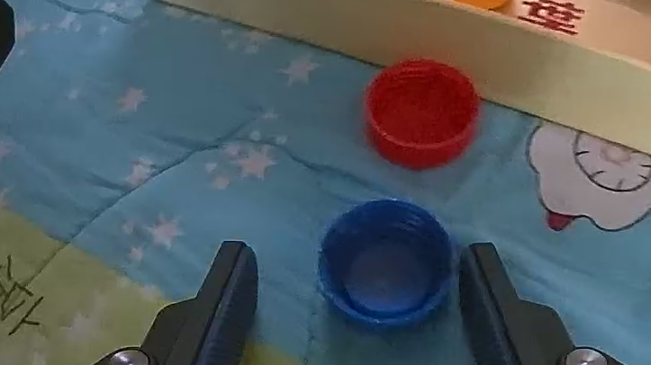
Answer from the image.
**A curtain is lowered over the photo from its top edge. Which of the red cap near column 423, row 113 or the blue bottle cap near column 387, row 262 gets covered first?**
The red cap.

**Which side of the photo, top or bottom, should a crop start from so that the blue bottle cap near column 387, row 262 disappears before the red cap near column 423, row 113?**
Bottom.

**If the robot turned its wrist camera as little as possible so that the shallow cardboard tray near column 464, row 59 ended up dead centre, would it turn right or left?**
Right.

